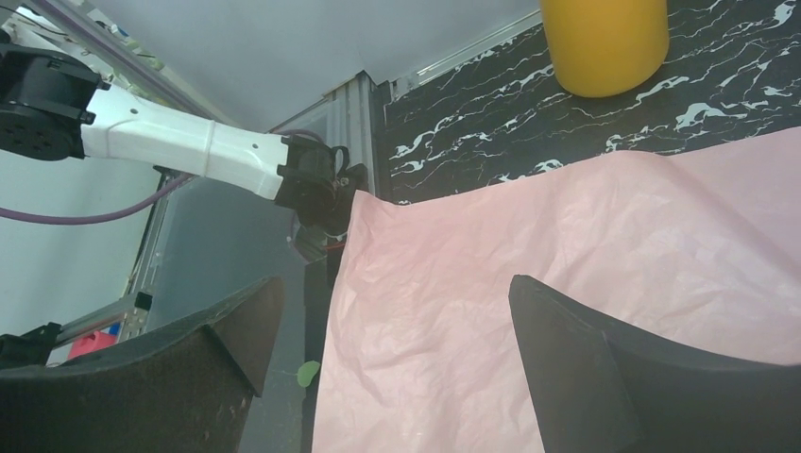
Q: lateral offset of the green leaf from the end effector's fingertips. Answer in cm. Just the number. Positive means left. +11.3
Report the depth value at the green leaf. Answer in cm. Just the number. 50.7
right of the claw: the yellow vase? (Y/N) Y
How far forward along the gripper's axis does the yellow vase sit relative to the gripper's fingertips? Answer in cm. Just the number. 32.3
